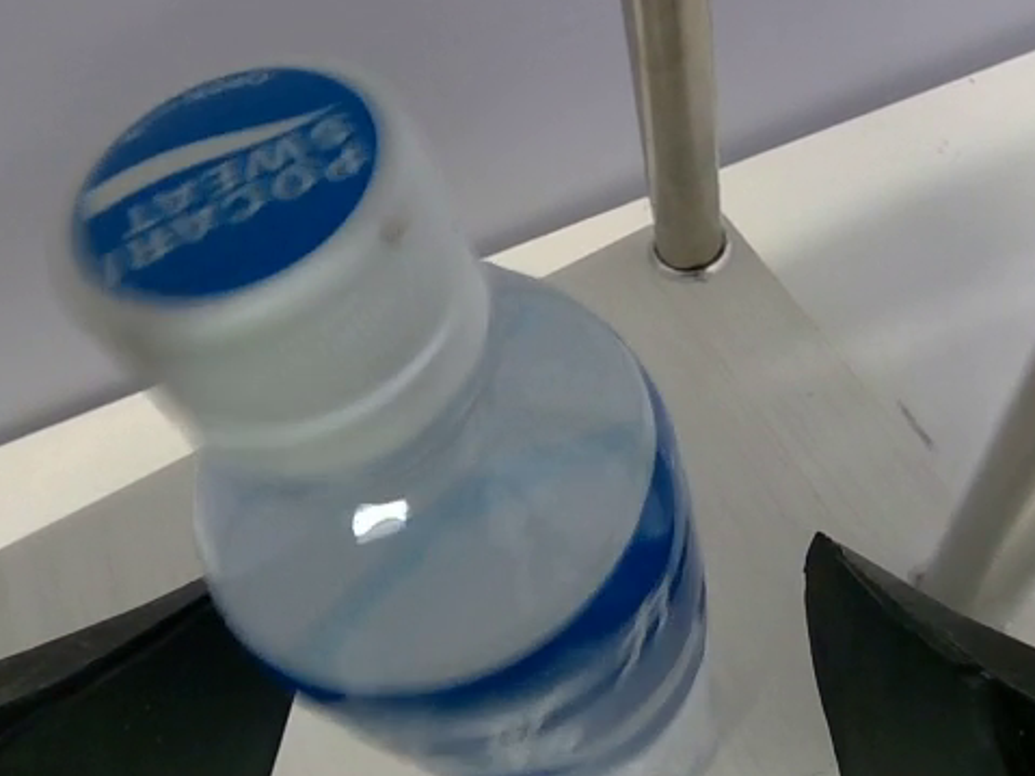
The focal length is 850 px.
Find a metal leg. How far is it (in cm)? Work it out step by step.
Pixel: (668, 48)
Edge pixels: (639, 108), (714, 103)
Span in pixels = √((714 - 639)² + (108 - 103)²) = 75 px
Physical span ≈ 2.2 cm
Depth = focal length · physical span / span in pixels = 850 · 2.2 / 75 = 24.9 cm
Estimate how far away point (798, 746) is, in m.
0.226
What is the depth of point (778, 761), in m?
0.225
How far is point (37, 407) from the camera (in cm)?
40.1
